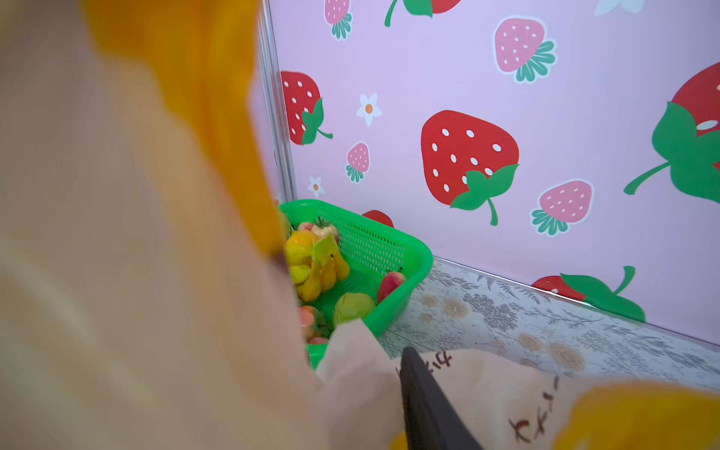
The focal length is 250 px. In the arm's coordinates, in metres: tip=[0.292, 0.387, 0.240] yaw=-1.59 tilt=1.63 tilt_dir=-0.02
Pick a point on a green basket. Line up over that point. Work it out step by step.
Green basket: pixel (394, 248)
Going straight down, the gripper lands: below the image
Error right in the image ≈ 0.066 m
Error up in the image ≈ 0.325 m
Image right, in the arm's axes = (cos(yaw), sin(yaw)) = (cos(-1.59), sin(-1.59)) = (-0.019, -1.000)
Image up, in the arm's axes = (-sin(yaw), cos(yaw)) = (1.000, -0.019)
Move = error right * image right + error up * image up = 0.066 * (-0.019, -1.000) + 0.325 * (1.000, -0.019) = (0.324, -0.072) m
New position = tip + move = (0.292, 0.387) + (0.324, -0.072) = (0.616, 0.315) m
Distance to move = sqrt(0.324^2 + (-0.072)^2) = 0.332 m
Lined up already (within 0.02 m)? 0.332 >= 0.02, so no
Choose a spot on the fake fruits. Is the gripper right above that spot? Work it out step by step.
Fake fruits: pixel (315, 269)
Going straight down, the gripper lands: below the image
Error right in the image ≈ -0.064 m
Error up in the image ≈ 0.258 m
Image right, in the arm's axes = (cos(yaw), sin(yaw)) = (cos(-1.59), sin(-1.59)) = (-0.019, -1.000)
Image up, in the arm's axes = (-sin(yaw), cos(yaw)) = (1.000, -0.019)
Move = error right * image right + error up * image up = -0.064 * (-0.019, -1.000) + 0.258 * (1.000, -0.019) = (0.259, 0.059) m
New position = tip + move = (0.292, 0.387) + (0.259, 0.059) = (0.551, 0.446) m
Distance to move = sqrt(0.259^2 + 0.059^2) = 0.266 m
Lined up (within 0.02 m)? 0.266 >= 0.02, so no
